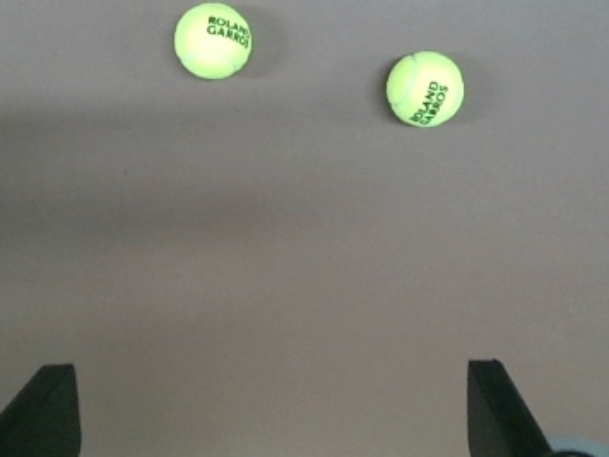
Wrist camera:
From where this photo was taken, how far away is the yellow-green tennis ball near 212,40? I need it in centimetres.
The camera is 57.0 centimetres from the yellow-green tennis ball near 212,40.
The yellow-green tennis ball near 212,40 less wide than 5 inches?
Yes.
